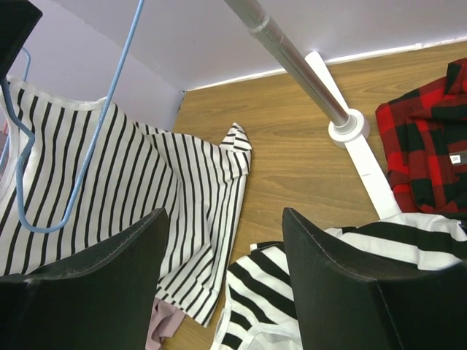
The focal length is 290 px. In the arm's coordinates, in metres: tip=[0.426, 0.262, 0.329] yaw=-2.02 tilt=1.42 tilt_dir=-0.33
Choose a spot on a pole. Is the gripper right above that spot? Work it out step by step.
Pole: pixel (260, 23)
Spot straight below the gripper: (379, 284)
Offset right in the picture ≈ 0.007 m (measured parallel to the ground, though from here the point appears left of the landing spot)
Offset up in the picture ≈ 0.206 m
Picture right, in the arm's axes = (cos(yaw), sin(yaw)) = (cos(-2.02), sin(-2.02)) = (-0.434, -0.901)
Picture up, in the arm's axes = (-sin(yaw), cos(yaw)) = (0.901, -0.434)
Move = offset right × picture right + offset up × picture up = 0.007 × (-0.434, -0.901) + 0.206 × (0.901, -0.434) = (0.183, -0.096) m
New position = tip + move = (0.426, 0.262) + (0.183, -0.096) = (0.609, 0.166) m
Length of the move = √(0.183² + (-0.096)²) = 0.207 m
Lined up (within 0.02 m)? 0.207 ≥ 0.02, so no
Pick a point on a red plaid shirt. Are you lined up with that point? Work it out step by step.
Red plaid shirt: pixel (422, 124)
Spot straight below the gripper: (379, 284)
Offset right in the picture ≈ 0.105 m
Offset up in the picture ≈ 0.183 m
Picture right, in the arm's axes = (cos(yaw), sin(yaw)) = (cos(-2.02), sin(-2.02)) = (-0.434, -0.901)
Picture up, in the arm's axes = (-sin(yaw), cos(yaw)) = (0.901, -0.434)
Move = offset right × picture right + offset up × picture up = 0.105 × (-0.434, -0.901) + 0.183 × (0.901, -0.434) = (0.119, -0.174) m
New position = tip + move = (0.426, 0.262) + (0.119, -0.174) = (0.545, 0.088) m
Length of the move = √(0.119² + (-0.174)²) = 0.211 m
Lined up (within 0.02 m)? 0.211 ≥ 0.02, so no
